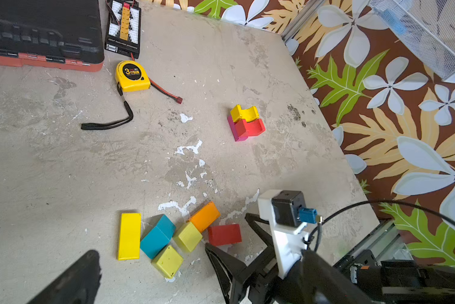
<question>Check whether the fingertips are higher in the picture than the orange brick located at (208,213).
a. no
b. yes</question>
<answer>a</answer>
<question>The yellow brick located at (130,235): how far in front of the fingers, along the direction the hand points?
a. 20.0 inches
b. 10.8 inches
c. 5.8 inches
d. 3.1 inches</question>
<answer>c</answer>
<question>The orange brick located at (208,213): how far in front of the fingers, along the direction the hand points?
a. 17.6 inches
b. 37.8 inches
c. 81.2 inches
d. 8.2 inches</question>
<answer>d</answer>
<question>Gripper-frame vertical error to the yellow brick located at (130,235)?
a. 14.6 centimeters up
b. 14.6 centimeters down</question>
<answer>b</answer>
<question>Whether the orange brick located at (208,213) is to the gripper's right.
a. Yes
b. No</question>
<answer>a</answer>
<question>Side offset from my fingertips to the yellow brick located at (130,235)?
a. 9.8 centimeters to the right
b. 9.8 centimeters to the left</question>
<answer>b</answer>
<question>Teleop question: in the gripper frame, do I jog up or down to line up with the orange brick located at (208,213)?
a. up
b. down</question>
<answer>b</answer>
